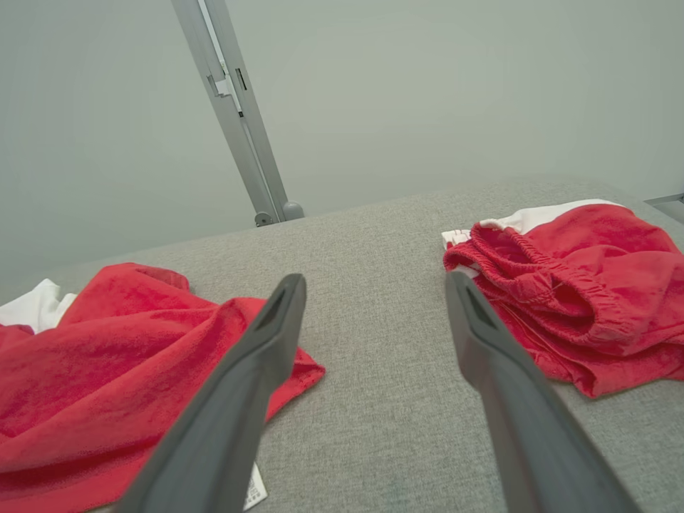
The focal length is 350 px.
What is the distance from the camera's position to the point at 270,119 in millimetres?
581

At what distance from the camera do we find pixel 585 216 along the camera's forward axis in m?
0.253

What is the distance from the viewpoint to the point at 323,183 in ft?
2.177

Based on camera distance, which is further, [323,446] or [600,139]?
[600,139]

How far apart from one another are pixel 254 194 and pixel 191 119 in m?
0.161

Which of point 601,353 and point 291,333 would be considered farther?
point 601,353

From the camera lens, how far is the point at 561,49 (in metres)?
0.543

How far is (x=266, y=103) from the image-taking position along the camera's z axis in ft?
1.845

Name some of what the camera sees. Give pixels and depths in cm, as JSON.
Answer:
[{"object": "garment", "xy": [63, 384], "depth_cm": 21.1}]

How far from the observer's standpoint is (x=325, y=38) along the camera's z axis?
1.659ft

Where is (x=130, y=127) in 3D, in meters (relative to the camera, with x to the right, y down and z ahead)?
(-0.333, -0.204, 0.565)

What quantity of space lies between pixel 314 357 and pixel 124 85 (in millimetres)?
526

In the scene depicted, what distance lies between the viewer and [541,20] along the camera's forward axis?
513mm

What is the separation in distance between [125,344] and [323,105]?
474 mm

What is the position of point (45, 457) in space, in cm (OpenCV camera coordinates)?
(-15.5, 10.5, 18.4)

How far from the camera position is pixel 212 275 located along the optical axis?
339 mm

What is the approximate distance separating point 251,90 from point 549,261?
19.70 inches

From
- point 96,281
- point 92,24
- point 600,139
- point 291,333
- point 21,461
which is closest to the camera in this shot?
point 291,333
